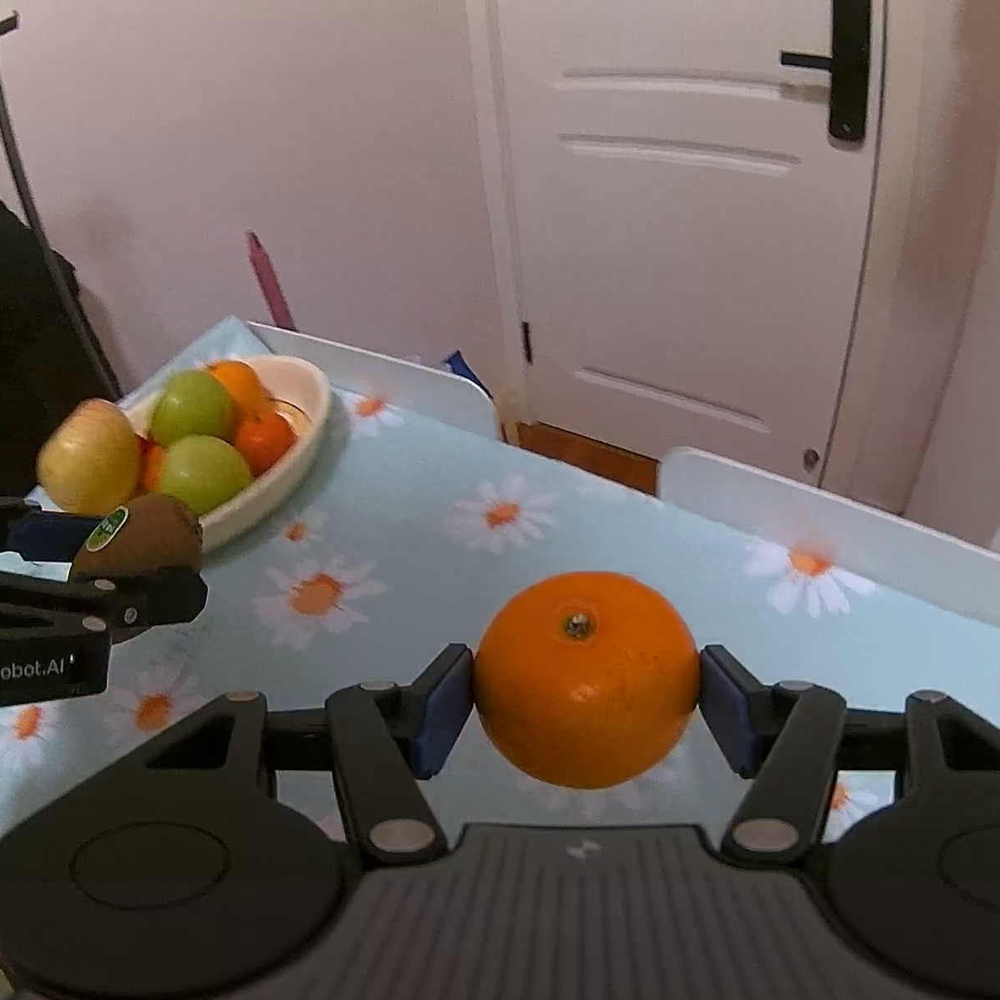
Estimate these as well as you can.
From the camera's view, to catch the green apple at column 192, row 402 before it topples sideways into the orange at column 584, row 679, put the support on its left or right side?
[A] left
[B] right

B

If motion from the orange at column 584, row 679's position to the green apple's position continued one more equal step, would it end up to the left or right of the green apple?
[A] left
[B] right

A

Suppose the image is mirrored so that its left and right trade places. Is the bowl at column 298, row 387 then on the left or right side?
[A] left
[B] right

B

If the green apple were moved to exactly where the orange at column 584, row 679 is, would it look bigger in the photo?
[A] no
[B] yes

B

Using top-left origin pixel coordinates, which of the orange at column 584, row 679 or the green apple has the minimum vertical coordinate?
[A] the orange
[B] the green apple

B

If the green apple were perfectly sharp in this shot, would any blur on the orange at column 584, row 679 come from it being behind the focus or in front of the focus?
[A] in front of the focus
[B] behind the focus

A

